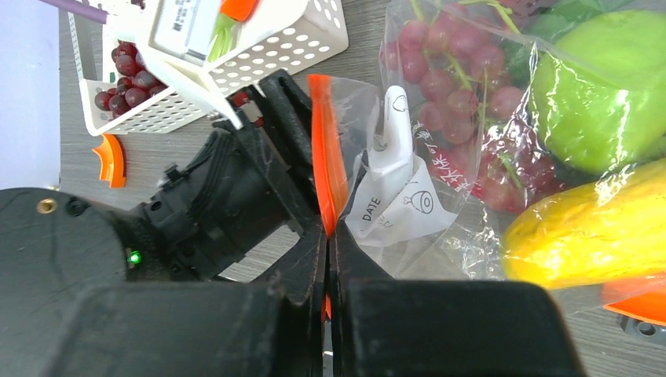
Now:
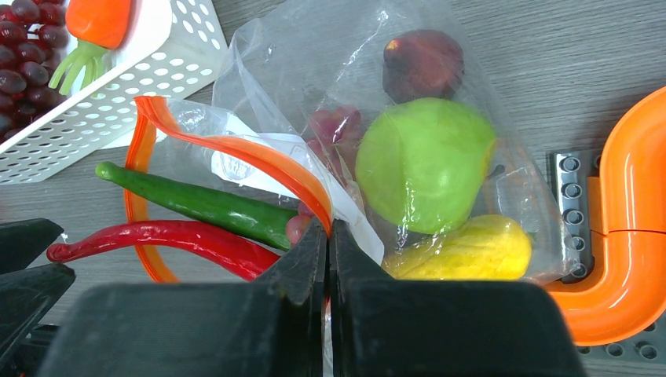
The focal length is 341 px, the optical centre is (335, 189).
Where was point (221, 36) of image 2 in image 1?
[342, 15]
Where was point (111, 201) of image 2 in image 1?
hidden
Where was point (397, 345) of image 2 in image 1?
on the gripper
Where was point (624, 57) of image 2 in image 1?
out of view
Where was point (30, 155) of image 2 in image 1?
[166, 109]
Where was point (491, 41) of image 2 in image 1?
hidden
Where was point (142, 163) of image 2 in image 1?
hidden
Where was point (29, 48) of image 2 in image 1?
hidden
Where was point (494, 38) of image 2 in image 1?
hidden
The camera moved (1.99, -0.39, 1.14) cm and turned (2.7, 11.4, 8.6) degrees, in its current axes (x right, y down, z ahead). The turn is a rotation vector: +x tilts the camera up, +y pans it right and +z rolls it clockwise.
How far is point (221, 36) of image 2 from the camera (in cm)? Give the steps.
Match in image 1: (342, 15)
Lens distortion: small
Without the rotation = (342, 15) rotated by (-2.7, -11.4, -8.6) degrees = (249, 37)
Parallax in x = 249 - 221 = 28 px
Pixels from centre = 249 - 335 = -86 px
Depth = (focal length · move right - pixels from centre · move ahead) / parallax = (341 · 1.99 - (-86) · 1.14) / 28 = (678.59 - (-98.04)) / 28 = 776.63 / 28 = 27.7 cm
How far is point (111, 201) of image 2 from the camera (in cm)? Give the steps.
Match in image 1: hidden, so can't triangulate
Estimated depth ≈ 33.6 cm
